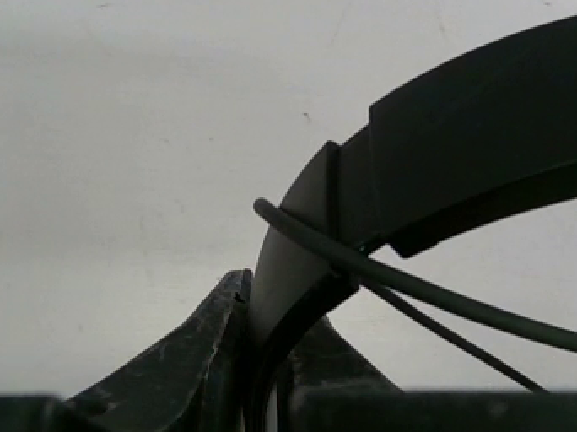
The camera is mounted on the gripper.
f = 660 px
Prompt: I'm trying to tell which is farther from the camera, point (29, 336) or point (218, 367).
Response: point (29, 336)

Prompt: What distance separates point (459, 145) from the camera (cm)? Leave out the unit.
Response: 7.5

Prompt: Estimate the distance from the camera to point (218, 75). (Unit: cm) Leave out the unit.
Response: 57.8

Prompt: How much distance lies between point (183, 145) and point (216, 272), point to point (cm)? Leave out the unit.
Response: 11.0

Prompt: Depth reading at point (183, 145) (cm)? Leave out the unit.
Response: 55.6

Prompt: How much distance lies between point (218, 367) and point (29, 336), point to point (cm)? Leave out the unit.
Response: 44.8

